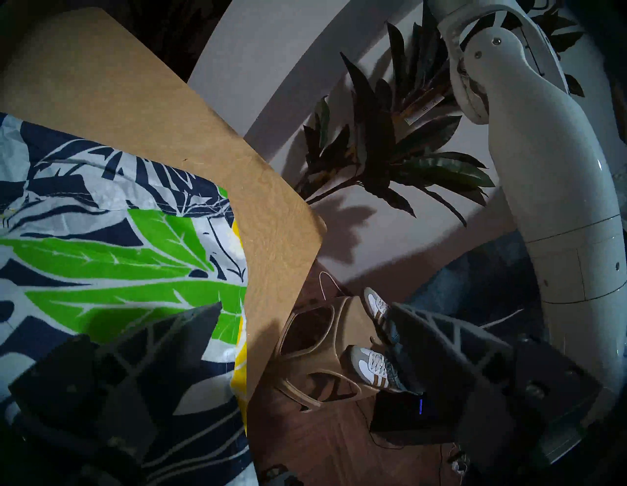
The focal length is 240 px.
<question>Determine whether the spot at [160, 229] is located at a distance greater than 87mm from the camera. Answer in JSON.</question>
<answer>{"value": true}</answer>
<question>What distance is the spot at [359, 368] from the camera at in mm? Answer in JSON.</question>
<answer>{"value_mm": 600}</answer>
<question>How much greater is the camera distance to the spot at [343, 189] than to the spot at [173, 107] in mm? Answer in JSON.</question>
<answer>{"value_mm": 949}</answer>
